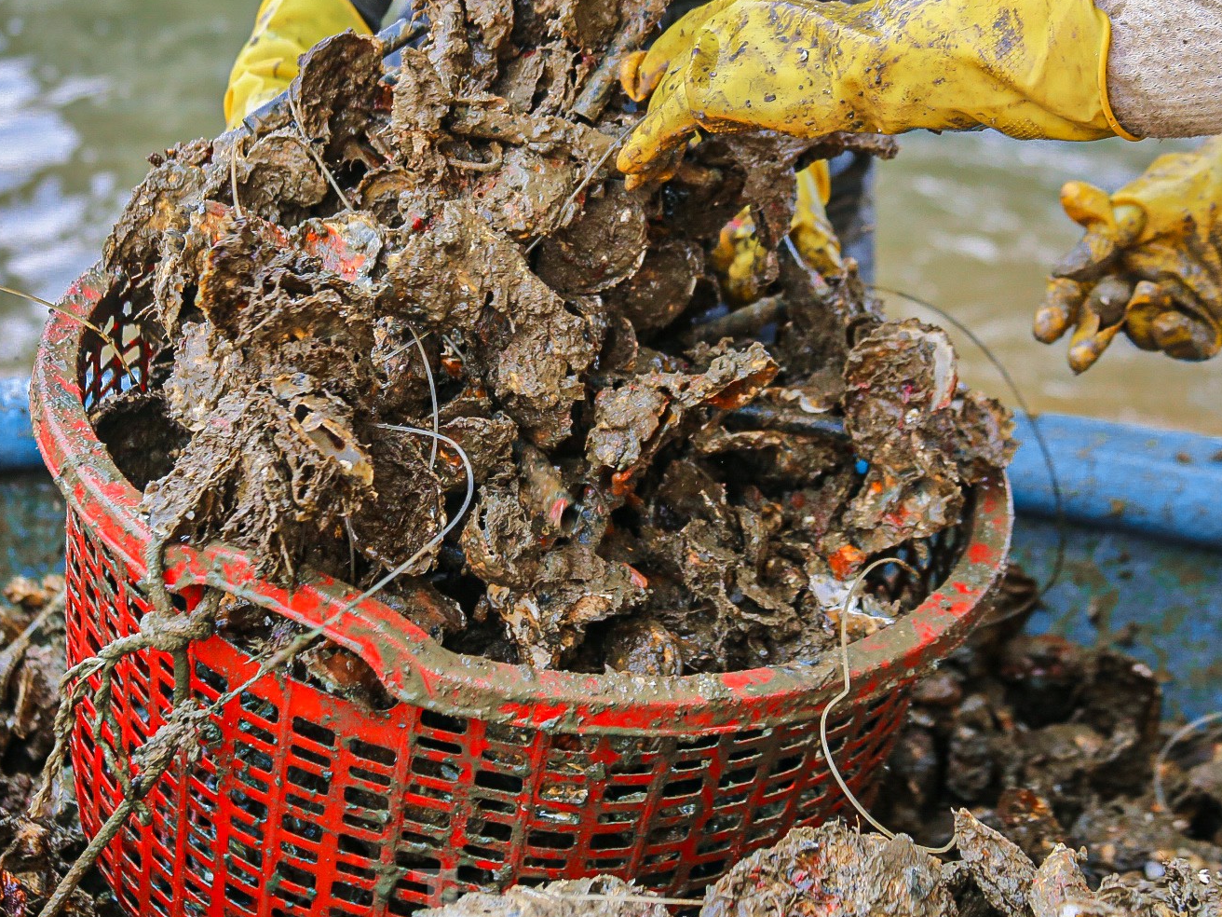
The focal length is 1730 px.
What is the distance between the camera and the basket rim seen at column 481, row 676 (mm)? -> Roughly 741 mm.
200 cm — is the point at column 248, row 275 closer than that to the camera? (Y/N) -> Y.
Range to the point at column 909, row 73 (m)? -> Depth: 0.857 m.
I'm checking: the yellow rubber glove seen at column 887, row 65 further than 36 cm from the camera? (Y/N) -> Y.
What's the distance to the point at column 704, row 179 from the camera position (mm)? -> 959 mm, roughly.
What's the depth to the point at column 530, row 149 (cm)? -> Estimated at 90.6 cm.
